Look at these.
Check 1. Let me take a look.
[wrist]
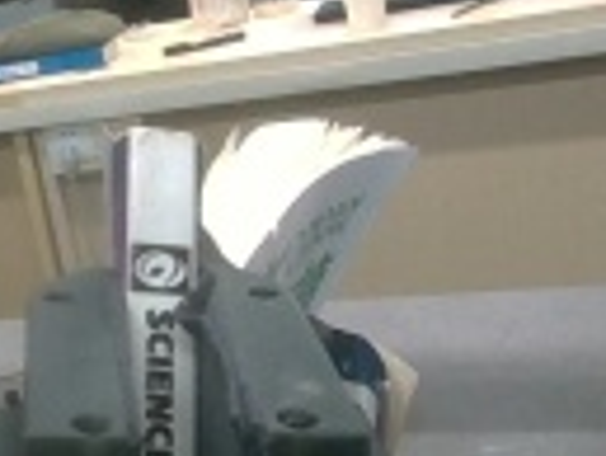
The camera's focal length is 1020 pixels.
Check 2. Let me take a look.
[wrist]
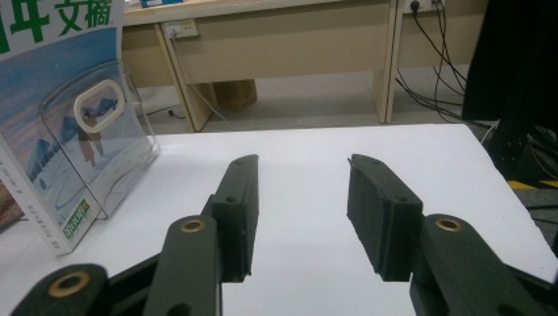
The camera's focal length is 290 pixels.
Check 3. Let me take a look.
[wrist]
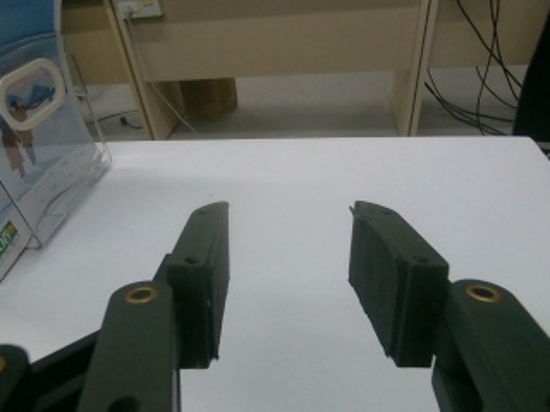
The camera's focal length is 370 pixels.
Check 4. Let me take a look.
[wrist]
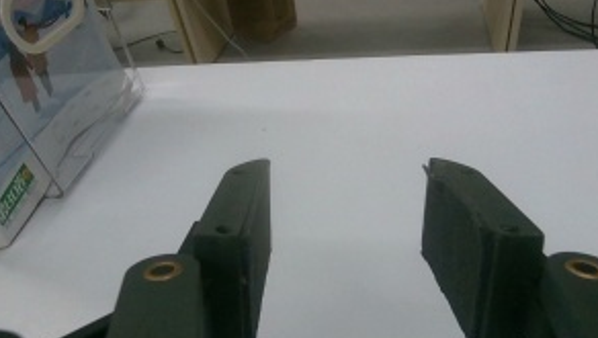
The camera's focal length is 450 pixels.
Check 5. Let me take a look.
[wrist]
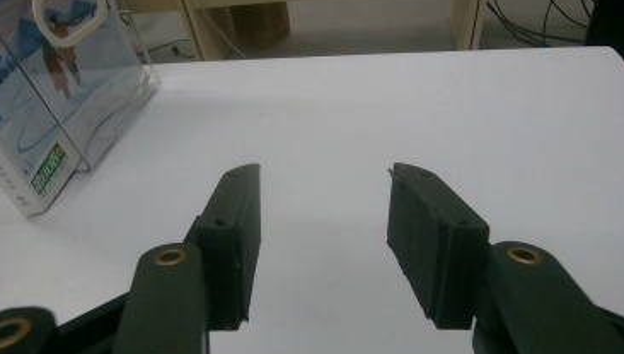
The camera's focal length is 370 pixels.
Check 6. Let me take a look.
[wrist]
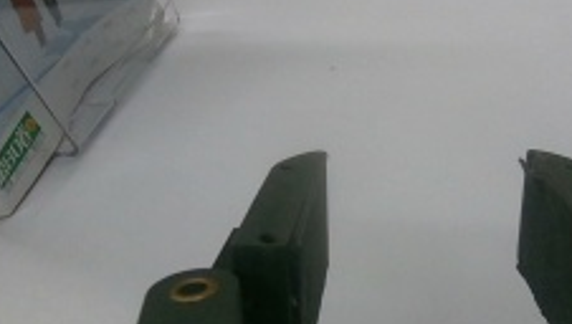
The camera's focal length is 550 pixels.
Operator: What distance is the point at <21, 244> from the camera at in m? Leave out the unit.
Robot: 0.30
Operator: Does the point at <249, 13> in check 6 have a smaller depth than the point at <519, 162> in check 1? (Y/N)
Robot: Y
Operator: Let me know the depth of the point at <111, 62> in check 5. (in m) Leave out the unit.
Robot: 0.34
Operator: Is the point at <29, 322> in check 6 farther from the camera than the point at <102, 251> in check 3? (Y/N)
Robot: N
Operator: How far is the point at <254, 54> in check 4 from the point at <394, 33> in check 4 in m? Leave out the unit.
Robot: 0.61
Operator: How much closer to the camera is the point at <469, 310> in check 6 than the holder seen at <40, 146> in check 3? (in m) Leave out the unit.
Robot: 0.12
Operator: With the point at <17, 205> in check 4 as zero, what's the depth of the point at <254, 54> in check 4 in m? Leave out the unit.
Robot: 1.63
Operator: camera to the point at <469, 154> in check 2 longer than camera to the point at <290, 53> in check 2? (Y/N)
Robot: N
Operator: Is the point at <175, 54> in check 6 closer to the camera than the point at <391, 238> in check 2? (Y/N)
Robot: N
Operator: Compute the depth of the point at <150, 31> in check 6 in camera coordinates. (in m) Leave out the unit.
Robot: 0.41
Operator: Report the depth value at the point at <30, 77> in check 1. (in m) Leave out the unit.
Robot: 1.71
